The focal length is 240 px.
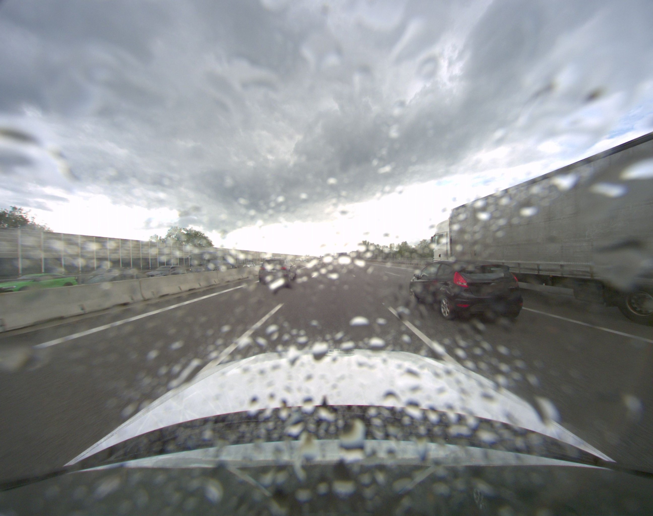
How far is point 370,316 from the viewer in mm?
6399

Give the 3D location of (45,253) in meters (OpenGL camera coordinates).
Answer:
(-33.28, 0.32, -28.53)

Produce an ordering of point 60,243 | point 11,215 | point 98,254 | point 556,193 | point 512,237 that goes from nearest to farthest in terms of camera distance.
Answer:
point 556,193
point 512,237
point 60,243
point 98,254
point 11,215

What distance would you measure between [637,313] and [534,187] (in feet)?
13.6

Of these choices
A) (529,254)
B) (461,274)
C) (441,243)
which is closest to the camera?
(461,274)

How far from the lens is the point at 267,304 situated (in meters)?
8.28

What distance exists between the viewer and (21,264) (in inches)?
1032

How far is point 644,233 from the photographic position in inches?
200

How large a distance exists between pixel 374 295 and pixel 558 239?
5.86m

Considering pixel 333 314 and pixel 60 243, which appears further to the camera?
pixel 60 243

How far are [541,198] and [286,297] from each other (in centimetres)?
924

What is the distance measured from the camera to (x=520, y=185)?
846 centimetres

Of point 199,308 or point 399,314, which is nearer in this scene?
point 399,314

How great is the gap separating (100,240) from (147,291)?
37.1m

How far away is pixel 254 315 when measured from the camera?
649cm

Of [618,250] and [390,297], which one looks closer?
[618,250]

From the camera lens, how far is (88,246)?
33.5 metres

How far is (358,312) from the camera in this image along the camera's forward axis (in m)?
6.82

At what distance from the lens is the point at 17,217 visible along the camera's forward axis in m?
60.2

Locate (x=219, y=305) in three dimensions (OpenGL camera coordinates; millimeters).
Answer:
(-3747, -1626, -8186)

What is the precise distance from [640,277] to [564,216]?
2286 mm

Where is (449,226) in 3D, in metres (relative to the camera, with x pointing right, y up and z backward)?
(6.67, 1.68, -13.73)

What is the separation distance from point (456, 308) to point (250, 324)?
478 cm
